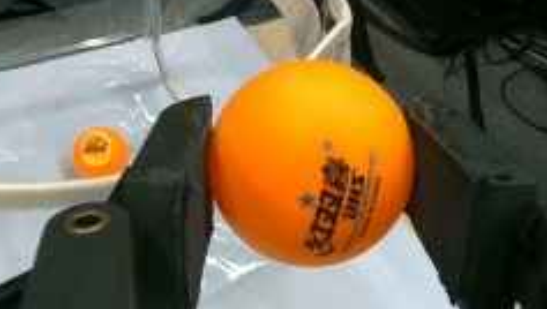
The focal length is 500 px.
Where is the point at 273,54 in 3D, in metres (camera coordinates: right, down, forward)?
(0.000, -0.107, 0.525)

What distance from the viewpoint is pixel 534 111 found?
1.55 m

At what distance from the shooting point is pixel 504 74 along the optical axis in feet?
5.37

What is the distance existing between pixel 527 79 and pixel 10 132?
5.388 feet

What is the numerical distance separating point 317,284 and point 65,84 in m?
0.27

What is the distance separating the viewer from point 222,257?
0.37m

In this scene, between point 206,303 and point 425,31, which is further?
point 425,31

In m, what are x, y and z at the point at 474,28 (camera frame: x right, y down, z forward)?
(0.653, -0.410, 1.606)

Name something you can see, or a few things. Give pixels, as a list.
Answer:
- orange ping-pong ball (312,162)
- clear plastic bag (10,63)

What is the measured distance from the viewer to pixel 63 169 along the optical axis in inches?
15.20

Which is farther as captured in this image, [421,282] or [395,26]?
[395,26]

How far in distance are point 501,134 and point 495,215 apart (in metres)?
1.53

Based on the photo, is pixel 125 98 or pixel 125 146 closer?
pixel 125 146

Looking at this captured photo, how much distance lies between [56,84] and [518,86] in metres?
1.54

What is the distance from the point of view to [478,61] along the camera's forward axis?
1.66m

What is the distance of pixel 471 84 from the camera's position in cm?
156.9

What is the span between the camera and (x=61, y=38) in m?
0.42

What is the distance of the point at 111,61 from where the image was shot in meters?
0.46
